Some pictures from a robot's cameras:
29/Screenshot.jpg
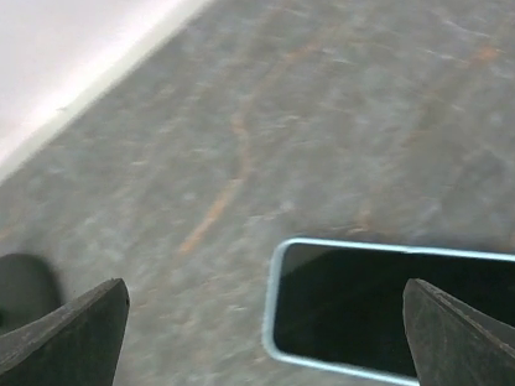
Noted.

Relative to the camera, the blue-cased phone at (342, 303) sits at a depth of 28 centimetres.
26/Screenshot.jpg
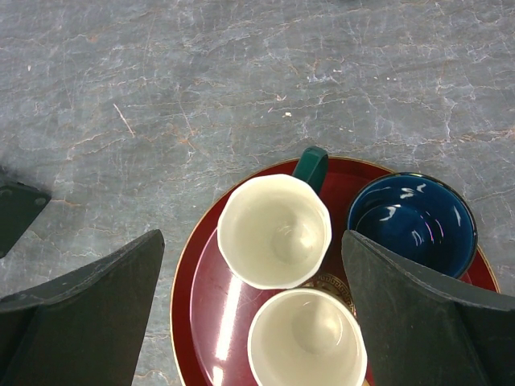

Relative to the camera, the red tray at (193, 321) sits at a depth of 34 centimetres.
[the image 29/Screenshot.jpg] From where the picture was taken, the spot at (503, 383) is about 8 centimetres away.
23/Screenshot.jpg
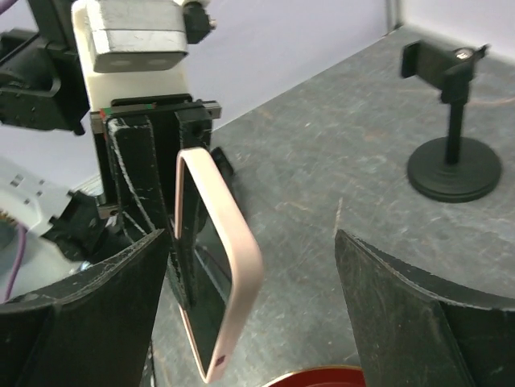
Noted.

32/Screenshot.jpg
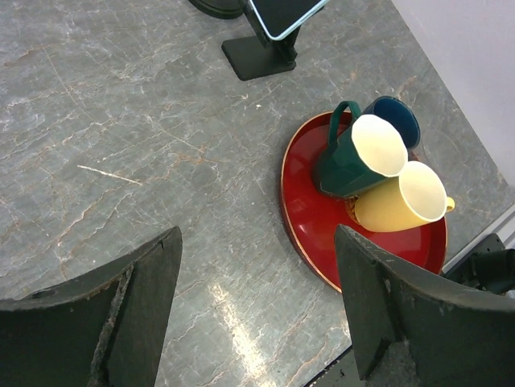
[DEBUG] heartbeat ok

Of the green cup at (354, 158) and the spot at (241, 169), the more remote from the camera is the spot at (241, 169).
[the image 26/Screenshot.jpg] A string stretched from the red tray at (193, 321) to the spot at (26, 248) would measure 27 centimetres.
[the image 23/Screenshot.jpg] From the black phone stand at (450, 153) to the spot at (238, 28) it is 50 centimetres.
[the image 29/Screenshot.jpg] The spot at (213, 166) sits 36 centimetres from the camera.
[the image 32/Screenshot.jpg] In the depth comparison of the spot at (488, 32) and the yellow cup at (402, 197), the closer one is the yellow cup at (402, 197).
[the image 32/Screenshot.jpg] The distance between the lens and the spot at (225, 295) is 36 centimetres.
